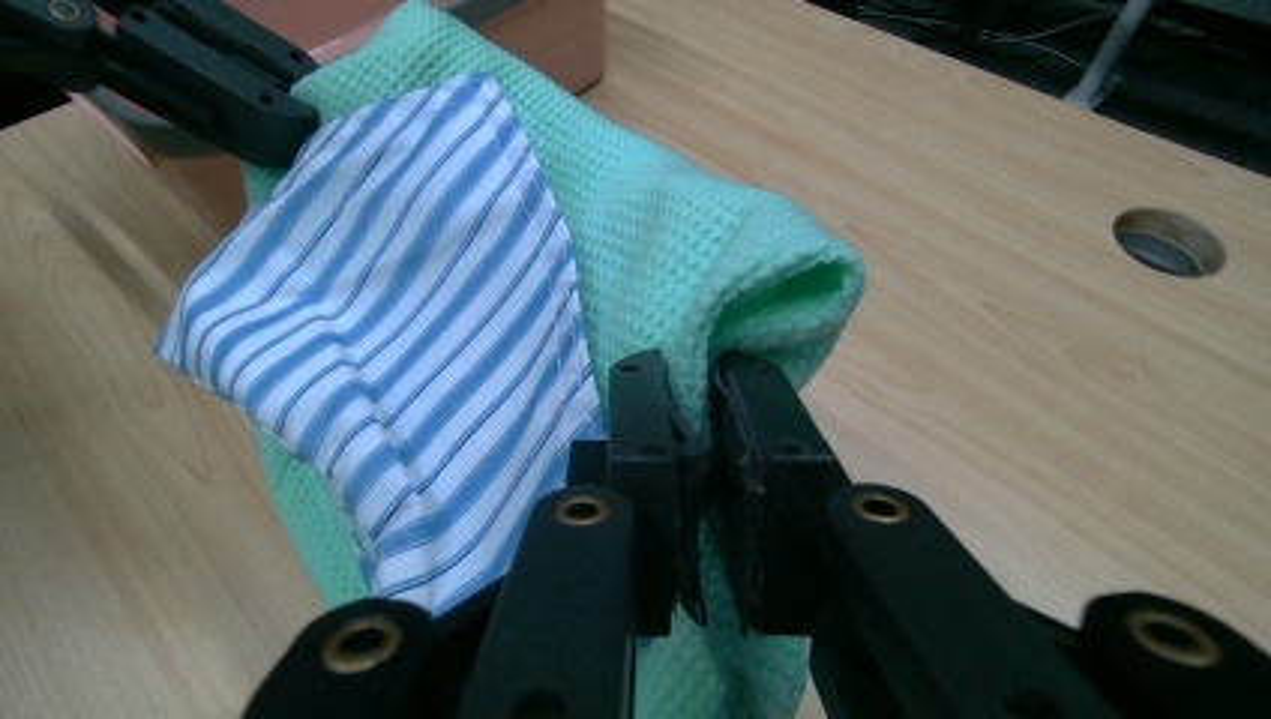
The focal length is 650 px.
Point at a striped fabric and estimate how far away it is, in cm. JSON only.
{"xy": [376, 322], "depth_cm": 14.9}
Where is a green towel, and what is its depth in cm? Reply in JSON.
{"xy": [717, 274], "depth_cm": 10.3}
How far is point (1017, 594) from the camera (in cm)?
22.4
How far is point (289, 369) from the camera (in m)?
0.14
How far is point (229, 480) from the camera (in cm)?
25.6
